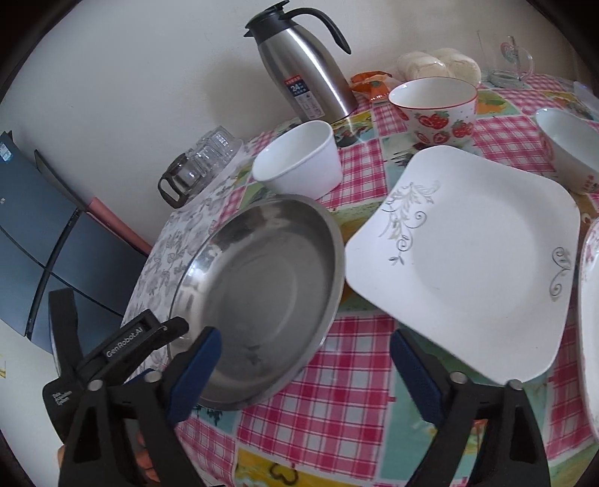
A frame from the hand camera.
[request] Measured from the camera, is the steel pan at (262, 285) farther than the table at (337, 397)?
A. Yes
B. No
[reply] A.
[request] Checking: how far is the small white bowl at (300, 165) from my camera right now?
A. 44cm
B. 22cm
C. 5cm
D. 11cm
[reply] B.
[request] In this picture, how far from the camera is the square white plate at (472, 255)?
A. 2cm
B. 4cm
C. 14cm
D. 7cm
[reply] C.
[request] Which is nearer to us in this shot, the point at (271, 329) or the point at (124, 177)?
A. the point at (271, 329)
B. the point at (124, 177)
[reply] A.
